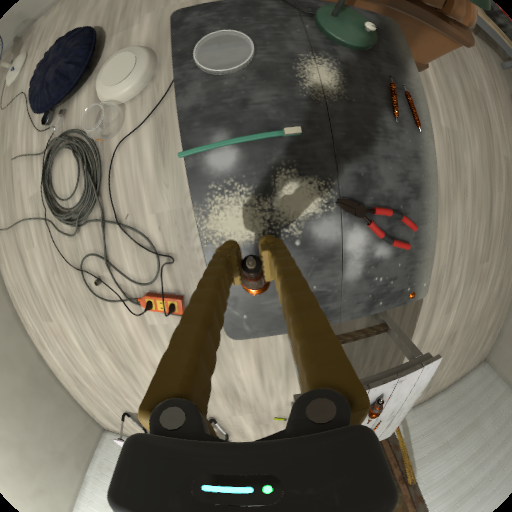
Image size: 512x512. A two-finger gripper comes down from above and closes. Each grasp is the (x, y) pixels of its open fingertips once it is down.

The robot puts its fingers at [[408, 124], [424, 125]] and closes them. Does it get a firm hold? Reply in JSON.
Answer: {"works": true}

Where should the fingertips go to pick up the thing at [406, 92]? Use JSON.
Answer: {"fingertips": [[401, 107], [419, 110]]}

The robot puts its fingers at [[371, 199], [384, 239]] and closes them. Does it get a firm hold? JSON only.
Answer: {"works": false, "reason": "finger_hits_object"}

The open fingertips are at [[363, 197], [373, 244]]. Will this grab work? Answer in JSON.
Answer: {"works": true}

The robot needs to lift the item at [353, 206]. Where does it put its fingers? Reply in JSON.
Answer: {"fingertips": [[371, 240], [385, 199]]}

